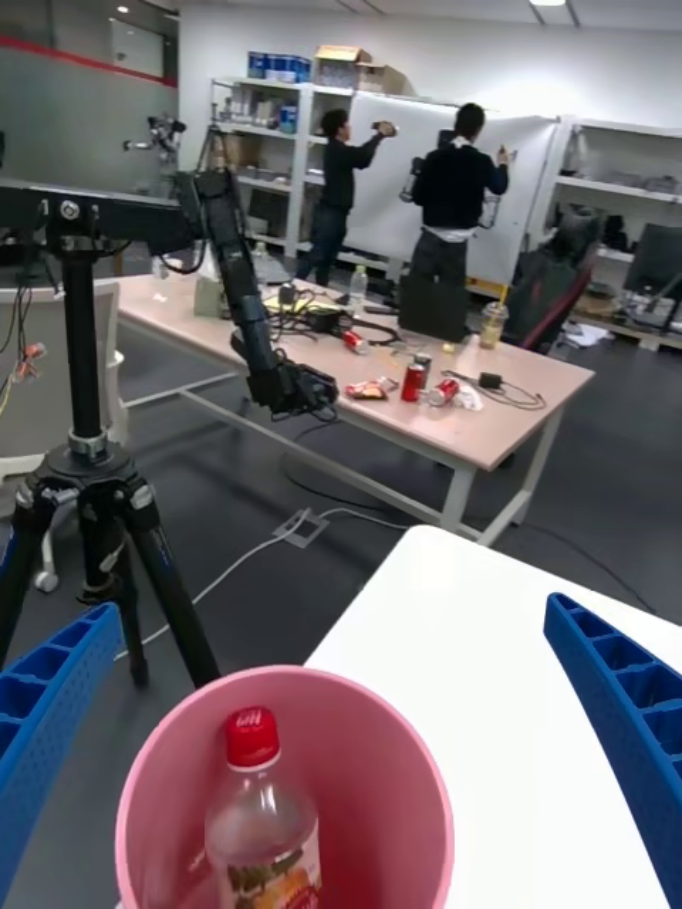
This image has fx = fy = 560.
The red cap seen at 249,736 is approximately 3.0 centimetres in width.
